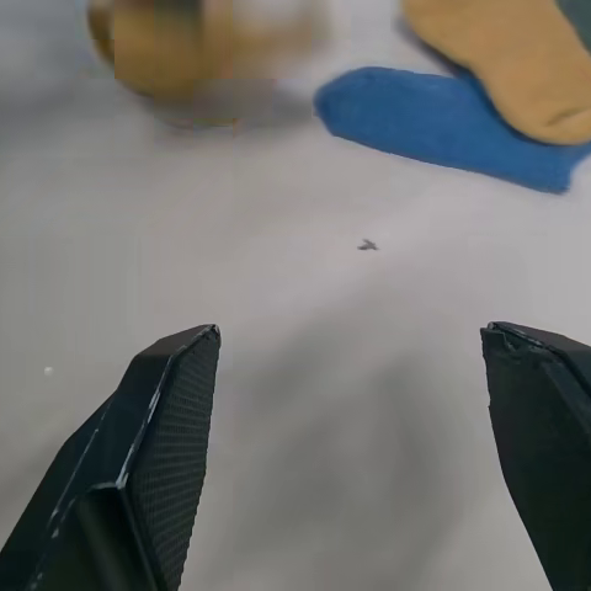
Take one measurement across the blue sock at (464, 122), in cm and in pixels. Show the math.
Physical size ≈ 15.8 cm
Endpoints: (321, 87), (589, 154)
Size in the image = √((589 - 321)² + (154 - 87)²) = 276 px
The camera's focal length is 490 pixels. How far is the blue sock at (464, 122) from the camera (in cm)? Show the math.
Depth = focal length · physical size / size in the image = 490 · 15.8 / 276 = 28.1 cm
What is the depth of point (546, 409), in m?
0.071
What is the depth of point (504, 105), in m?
0.274
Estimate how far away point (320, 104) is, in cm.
27.1
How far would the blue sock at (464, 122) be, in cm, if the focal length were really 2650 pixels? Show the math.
Depth = focal length · physical size / size in the image = 2650 · 15.8 / 276 = 151.7 cm
